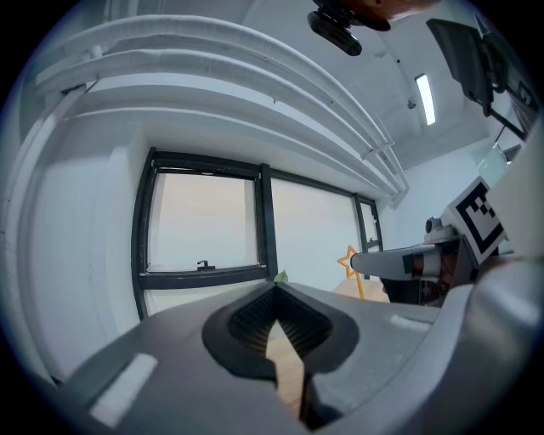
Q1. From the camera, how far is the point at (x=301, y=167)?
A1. About 115.2cm.

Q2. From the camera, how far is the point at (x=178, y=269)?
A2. About 66.3cm.

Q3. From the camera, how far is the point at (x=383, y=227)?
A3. About 212.8cm.

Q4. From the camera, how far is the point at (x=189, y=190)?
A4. About 79.3cm.

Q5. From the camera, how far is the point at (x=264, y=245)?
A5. About 92.6cm.

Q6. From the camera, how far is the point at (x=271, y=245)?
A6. About 92.7cm.

